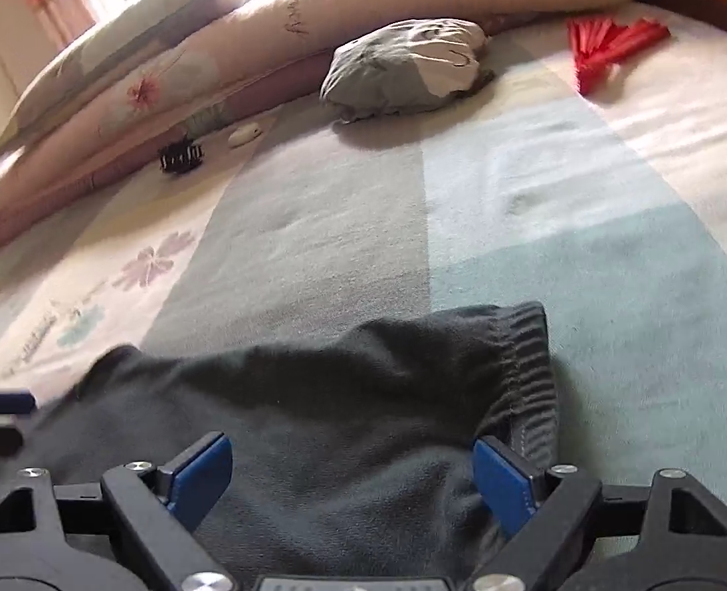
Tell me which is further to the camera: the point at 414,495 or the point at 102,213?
the point at 102,213

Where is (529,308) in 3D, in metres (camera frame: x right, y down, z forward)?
(0.071, 0.005, 0.204)

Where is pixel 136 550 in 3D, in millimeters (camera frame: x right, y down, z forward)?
(-36, 40, 66)

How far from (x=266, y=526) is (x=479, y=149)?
1.159ft

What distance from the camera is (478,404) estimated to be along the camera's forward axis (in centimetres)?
19.4

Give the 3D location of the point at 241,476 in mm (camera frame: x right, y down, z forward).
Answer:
(-61, 90, 230)

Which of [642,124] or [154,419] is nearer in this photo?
[154,419]

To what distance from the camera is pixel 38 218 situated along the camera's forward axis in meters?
1.04

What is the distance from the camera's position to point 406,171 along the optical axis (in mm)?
436

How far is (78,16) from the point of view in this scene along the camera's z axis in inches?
80.26

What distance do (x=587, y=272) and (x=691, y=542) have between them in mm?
211

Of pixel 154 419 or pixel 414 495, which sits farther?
pixel 154 419

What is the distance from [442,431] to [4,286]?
35.80 inches

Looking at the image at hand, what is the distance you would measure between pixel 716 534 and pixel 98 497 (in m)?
0.12

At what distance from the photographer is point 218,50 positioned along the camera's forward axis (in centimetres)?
77.5

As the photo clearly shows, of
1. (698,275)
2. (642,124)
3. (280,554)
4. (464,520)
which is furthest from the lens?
(642,124)

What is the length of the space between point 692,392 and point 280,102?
2.766 feet

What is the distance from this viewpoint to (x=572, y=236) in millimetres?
278

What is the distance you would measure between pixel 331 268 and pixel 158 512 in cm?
28.2

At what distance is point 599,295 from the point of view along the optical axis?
234 millimetres

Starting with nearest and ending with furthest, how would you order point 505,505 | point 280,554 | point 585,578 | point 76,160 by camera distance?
point 585,578
point 505,505
point 280,554
point 76,160

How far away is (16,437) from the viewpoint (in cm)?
27.4

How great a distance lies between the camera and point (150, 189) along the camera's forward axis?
75.9 cm
